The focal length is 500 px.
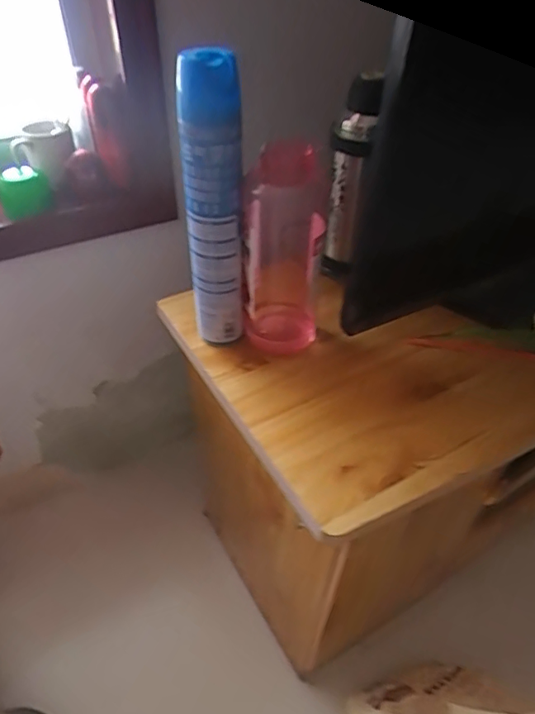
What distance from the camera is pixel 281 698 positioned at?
1109 mm

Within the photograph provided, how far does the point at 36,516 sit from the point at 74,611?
0.814 ft

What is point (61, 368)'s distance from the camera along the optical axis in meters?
1.01

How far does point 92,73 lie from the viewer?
815 mm

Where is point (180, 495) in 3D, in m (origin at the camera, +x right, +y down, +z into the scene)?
(-0.208, 0.330, 1.199)

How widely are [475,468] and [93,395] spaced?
0.79 metres

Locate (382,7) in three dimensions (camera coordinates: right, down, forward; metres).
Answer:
(0.100, -0.303, 0.437)

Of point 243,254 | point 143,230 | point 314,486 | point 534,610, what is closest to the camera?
point 314,486

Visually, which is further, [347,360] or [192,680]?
[192,680]

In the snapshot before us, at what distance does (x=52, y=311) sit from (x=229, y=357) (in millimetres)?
453

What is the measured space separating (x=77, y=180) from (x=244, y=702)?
113.9 centimetres

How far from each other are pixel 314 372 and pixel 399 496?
0.692 ft

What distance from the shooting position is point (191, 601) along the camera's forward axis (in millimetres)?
1197

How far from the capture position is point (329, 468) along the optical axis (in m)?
0.55

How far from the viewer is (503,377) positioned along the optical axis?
2.211 feet

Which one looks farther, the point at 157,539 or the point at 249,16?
the point at 157,539

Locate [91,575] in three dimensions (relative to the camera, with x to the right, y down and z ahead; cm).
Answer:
(-43.3, 53.6, 123.5)

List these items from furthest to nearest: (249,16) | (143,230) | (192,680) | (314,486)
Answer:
1. (192,680)
2. (143,230)
3. (249,16)
4. (314,486)

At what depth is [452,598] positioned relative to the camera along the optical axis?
3.592 ft

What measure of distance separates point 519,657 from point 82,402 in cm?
102.6

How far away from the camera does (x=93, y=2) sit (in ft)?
2.56

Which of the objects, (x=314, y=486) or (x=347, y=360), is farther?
(x=347, y=360)

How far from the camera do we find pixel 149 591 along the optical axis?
48.14 inches
